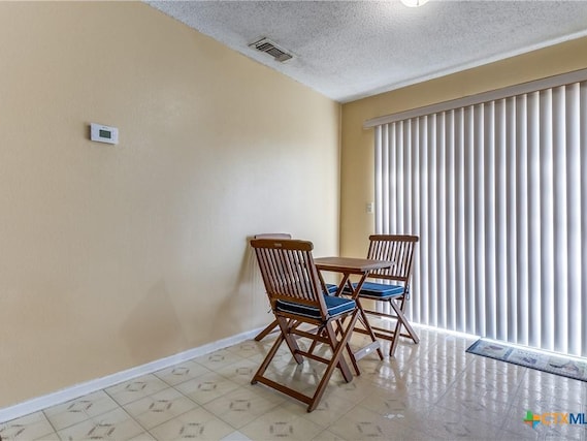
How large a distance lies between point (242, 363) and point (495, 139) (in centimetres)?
284

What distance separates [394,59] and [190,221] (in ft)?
7.53

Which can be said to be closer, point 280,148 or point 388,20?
point 388,20

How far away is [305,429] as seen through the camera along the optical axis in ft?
5.48

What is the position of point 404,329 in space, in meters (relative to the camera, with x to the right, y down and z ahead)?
(1.08, 1.07, 3.27)

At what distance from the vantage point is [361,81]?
11.4 feet

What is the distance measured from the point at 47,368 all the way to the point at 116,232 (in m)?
0.85

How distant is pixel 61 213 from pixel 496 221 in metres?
3.33

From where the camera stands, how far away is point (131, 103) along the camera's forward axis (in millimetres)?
2184

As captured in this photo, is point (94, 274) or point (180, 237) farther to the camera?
point (180, 237)

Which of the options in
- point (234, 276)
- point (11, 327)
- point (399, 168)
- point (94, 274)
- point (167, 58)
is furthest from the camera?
point (399, 168)

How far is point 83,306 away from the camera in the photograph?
1.96m

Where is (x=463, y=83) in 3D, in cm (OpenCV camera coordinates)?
(161, -130, 319)

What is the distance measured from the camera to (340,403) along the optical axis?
192cm

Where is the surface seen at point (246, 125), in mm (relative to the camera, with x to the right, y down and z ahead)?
(-431, -856, 2964)

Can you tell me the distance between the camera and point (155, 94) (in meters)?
2.31

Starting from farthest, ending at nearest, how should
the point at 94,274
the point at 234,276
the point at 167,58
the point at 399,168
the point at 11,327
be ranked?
the point at 399,168, the point at 234,276, the point at 167,58, the point at 94,274, the point at 11,327

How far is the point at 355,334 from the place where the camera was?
121 inches

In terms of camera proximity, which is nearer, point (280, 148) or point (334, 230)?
point (280, 148)

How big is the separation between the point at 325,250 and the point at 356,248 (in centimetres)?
38

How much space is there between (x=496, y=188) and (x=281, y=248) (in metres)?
2.17

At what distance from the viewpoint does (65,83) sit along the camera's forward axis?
6.18 ft

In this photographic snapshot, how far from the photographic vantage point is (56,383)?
6.09 feet
